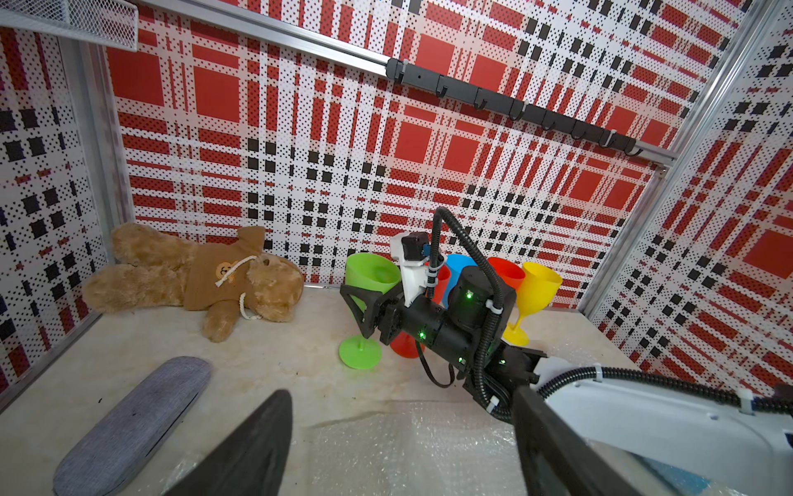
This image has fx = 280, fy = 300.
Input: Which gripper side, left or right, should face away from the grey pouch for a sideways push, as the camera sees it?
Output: Right.
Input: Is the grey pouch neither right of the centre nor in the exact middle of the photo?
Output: Yes.
